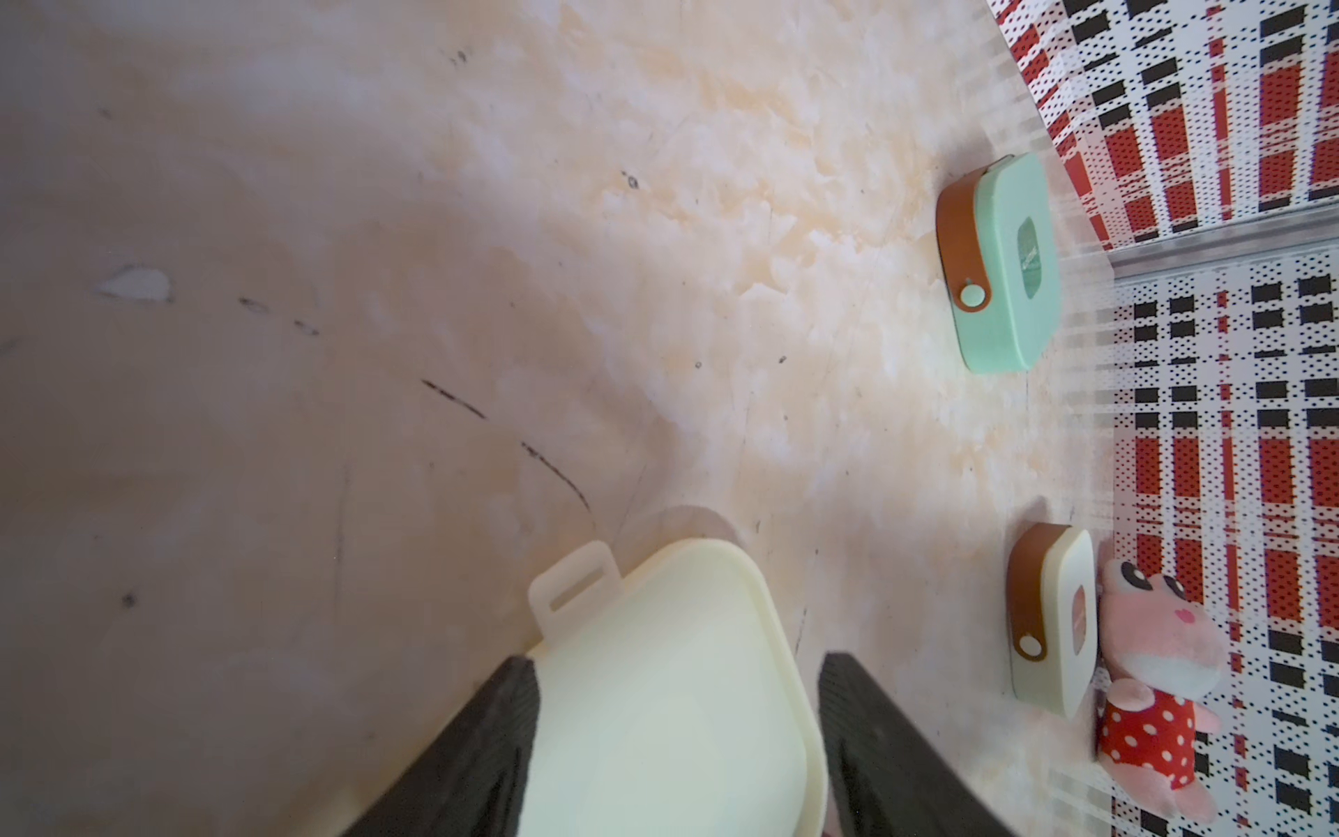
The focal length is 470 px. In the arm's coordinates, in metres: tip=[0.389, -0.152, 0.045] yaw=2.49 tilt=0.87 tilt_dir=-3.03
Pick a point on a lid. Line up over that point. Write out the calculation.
Lid: pixel (676, 736)
Where the gripper would land: (599, 638)
Error right in the picture ≈ 0.026 m
Error up in the picture ≈ -0.031 m
Picture right, in the arm's axes = (cos(yaw), sin(yaw)) = (cos(2.49), sin(2.49)) = (-0.795, 0.606)
Picture up, in the arm's axes = (-sin(yaw), cos(yaw)) = (-0.606, -0.795)
Move = error right · picture right + error up · picture up = 0.026 · (-0.795, 0.606) + (-0.031) · (-0.606, -0.795) = (-0.002, 0.040) m
New position = tip + move = (0.389, -0.152) + (-0.002, 0.040) = (0.387, -0.112) m
Length of the move = √((-0.002)² + 0.040²) = 0.040 m
Lined up before moving (within 0.02 m)? 0.040 ≥ 0.02, so no
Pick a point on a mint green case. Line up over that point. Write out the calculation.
Mint green case: pixel (1006, 333)
Where the gripper would land: (599, 638)
Error right in the picture ≈ 0.230 m
Error up in the picture ≈ 0.104 m
Picture right, in the arm's axes = (cos(yaw), sin(yaw)) = (cos(2.49), sin(2.49)) = (-0.795, 0.606)
Picture up, in the arm's axes = (-sin(yaw), cos(yaw)) = (-0.606, -0.795)
Move = error right · picture right + error up · picture up = 0.230 · (-0.795, 0.606) + 0.104 · (-0.606, -0.795) = (-0.246, 0.057) m
New position = tip + move = (0.389, -0.152) + (-0.246, 0.057) = (0.143, -0.095) m
Length of the move = √((-0.246)² + 0.057²) = 0.253 m
Lined up before moving (within 0.02 m)? 0.253 ≥ 0.02, so no
